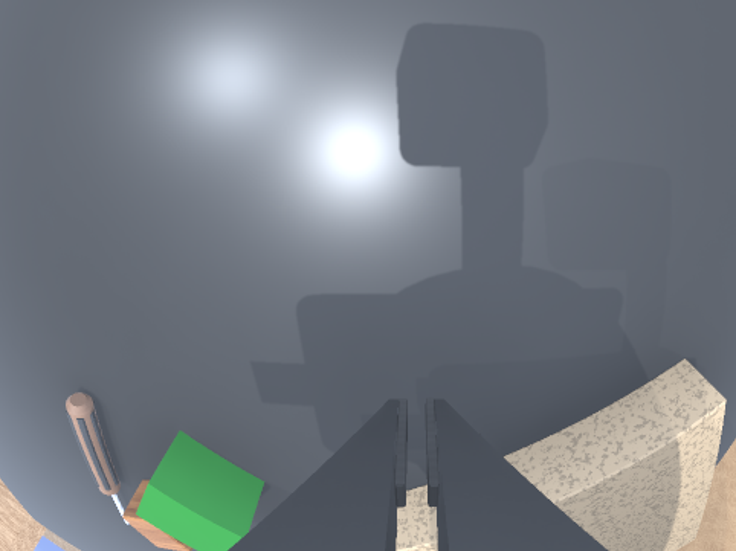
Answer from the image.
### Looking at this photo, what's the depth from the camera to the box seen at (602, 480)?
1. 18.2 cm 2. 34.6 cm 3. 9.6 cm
3. 9.6 cm

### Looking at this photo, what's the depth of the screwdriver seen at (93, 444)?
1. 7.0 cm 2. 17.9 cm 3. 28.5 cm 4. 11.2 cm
4. 11.2 cm

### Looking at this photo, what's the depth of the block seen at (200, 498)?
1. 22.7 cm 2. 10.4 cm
2. 10.4 cm

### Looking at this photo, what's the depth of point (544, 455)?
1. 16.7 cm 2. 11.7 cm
2. 11.7 cm

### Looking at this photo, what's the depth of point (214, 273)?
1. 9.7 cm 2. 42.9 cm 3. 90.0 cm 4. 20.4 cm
1. 9.7 cm

